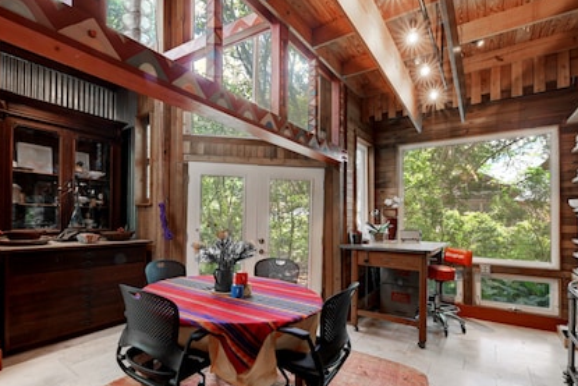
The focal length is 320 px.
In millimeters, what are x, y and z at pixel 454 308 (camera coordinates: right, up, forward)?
(2035, -1506, 4384)

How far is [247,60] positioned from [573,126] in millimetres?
3860

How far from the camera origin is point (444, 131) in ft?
16.3

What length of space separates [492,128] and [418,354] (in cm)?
309

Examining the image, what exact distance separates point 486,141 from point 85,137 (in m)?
5.25

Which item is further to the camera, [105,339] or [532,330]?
[532,330]

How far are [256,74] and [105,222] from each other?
275cm

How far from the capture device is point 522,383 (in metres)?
2.84

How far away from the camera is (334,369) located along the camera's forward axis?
5.72 feet

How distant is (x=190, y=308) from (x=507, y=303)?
14.2 feet

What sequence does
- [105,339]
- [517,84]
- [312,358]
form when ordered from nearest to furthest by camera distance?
1. [312,358]
2. [105,339]
3. [517,84]

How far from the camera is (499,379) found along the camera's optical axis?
2.88 metres

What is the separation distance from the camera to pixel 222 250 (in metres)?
2.14

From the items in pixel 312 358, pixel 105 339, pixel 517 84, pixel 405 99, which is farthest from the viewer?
pixel 517 84

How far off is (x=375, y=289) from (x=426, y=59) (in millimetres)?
2959

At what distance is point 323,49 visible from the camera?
12.5ft

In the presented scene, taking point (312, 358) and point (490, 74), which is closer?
point (312, 358)

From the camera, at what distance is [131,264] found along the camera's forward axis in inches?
137

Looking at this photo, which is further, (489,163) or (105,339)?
(489,163)

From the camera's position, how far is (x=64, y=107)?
3.38 m

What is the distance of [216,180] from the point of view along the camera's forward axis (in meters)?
3.87

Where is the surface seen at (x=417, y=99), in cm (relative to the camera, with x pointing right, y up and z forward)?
(156, 118, 453)

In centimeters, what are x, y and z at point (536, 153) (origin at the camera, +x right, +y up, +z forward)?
(294, 44, 454)
